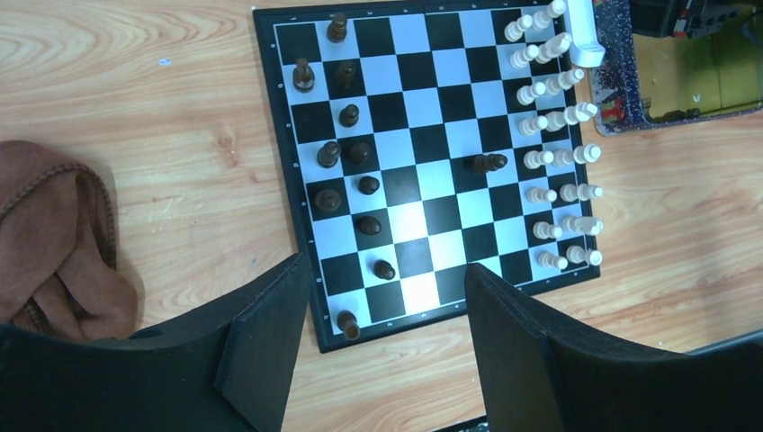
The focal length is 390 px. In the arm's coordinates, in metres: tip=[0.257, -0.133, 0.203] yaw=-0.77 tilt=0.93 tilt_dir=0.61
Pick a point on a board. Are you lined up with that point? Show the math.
Board: pixel (435, 85)
Where the gripper would land if it went straight down: (337, 247)
Error right in the image ~ 0.082 m
Error up in the image ~ 0.142 m
Image right, in the arm's axes = (cos(yaw), sin(yaw)) = (cos(-0.77), sin(-0.77)) = (0.718, -0.696)
Image up, in the arm's axes = (-sin(yaw), cos(yaw)) = (0.696, 0.718)
Move = error right * image right + error up * image up = 0.082 * (0.718, -0.696) + 0.142 * (0.696, 0.718) = (0.158, 0.045) m
New position = tip + move = (0.257, -0.133) + (0.158, 0.045) = (0.415, -0.088) m
Distance to move = sqrt(0.158**2 + 0.045**2) = 0.164 m
Lined up (within 0.02 m)? 0.164 >= 0.02, so no
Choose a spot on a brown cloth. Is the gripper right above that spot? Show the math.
Brown cloth: pixel (67, 297)
Where the gripper would land if it went straight down: (337, 247)
Error right in the image ~ -0.192 m
Error up in the image ~ -0.037 m
Image right, in the arm's axes = (cos(yaw), sin(yaw)) = (cos(-0.77), sin(-0.77)) = (0.718, -0.696)
Image up, in the arm's axes = (-sin(yaw), cos(yaw)) = (0.696, 0.718)
Move = error right * image right + error up * image up = -0.192 * (0.718, -0.696) + (-0.037) * (0.696, 0.718) = (-0.164, 0.107) m
New position = tip + move = (0.257, -0.133) + (-0.164, 0.107) = (0.093, -0.026) m
Distance to move = sqrt((-0.164)**2 + 0.107**2) = 0.196 m
Lined up (within 0.02 m)? 0.196 >= 0.02, so no
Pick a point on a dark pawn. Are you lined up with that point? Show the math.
Dark pawn: pixel (329, 152)
Where the gripper would land if it went straight down: (337, 247)
Error right in the image ~ -0.012 m
Error up in the image ~ 0.069 m
Image right, in the arm's axes = (cos(yaw), sin(yaw)) = (cos(-0.77), sin(-0.77)) = (0.718, -0.696)
Image up, in the arm's axes = (-sin(yaw), cos(yaw)) = (0.696, 0.718)
Move = error right * image right + error up * image up = -0.012 * (0.718, -0.696) + 0.069 * (0.696, 0.718) = (0.039, 0.058) m
New position = tip + move = (0.257, -0.133) + (0.039, 0.058) = (0.296, -0.075) m
Distance to move = sqrt(0.039**2 + 0.058**2) = 0.070 m
Lined up (within 0.02 m)? 0.070 >= 0.02, so no
